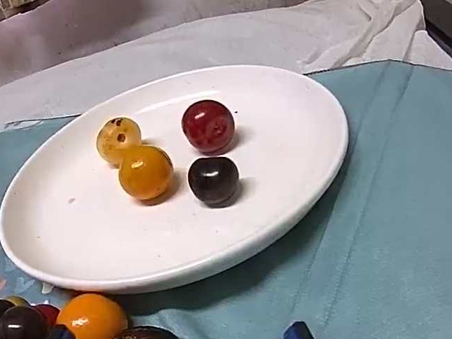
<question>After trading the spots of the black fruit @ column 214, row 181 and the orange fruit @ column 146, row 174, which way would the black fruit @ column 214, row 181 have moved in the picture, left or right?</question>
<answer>Left</answer>
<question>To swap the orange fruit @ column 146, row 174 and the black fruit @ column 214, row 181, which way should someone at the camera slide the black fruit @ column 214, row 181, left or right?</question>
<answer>Left</answer>
